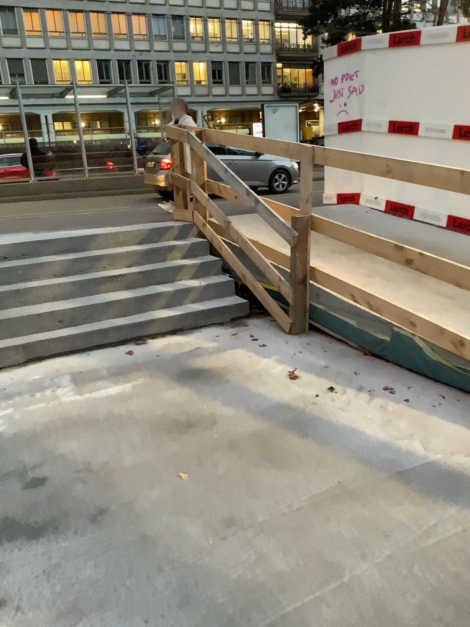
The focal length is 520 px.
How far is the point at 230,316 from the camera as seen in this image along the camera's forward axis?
4875 mm

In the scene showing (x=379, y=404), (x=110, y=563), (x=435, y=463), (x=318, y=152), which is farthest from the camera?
(x=318, y=152)

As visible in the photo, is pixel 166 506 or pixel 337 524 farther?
pixel 166 506

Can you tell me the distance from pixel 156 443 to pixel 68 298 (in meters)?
2.31

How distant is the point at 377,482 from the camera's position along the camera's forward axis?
91.3 inches

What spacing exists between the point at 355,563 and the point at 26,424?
2.16 metres

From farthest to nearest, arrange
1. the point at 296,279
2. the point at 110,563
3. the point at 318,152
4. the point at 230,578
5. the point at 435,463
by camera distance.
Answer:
the point at 296,279 > the point at 318,152 > the point at 435,463 > the point at 110,563 > the point at 230,578

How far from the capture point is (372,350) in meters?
3.85

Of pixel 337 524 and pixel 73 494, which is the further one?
pixel 73 494

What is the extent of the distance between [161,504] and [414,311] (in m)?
2.10

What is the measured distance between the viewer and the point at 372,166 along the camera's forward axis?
337 centimetres

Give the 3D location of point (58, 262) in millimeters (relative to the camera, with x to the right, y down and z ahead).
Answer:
(-1675, -426, 4969)

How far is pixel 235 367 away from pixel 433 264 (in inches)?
61.7

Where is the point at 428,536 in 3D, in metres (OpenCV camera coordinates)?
(0.73, 0.86, 1.96)

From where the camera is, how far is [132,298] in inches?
190

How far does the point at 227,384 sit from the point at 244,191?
191 centimetres

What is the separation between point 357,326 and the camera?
391cm

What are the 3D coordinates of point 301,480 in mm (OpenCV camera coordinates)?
(307, 794, 2379)

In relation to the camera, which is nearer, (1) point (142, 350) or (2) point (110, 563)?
(2) point (110, 563)

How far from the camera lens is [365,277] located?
4328 mm

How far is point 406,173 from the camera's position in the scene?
3105mm

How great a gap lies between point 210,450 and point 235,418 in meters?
0.39

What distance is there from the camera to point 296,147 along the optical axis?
4.11 metres
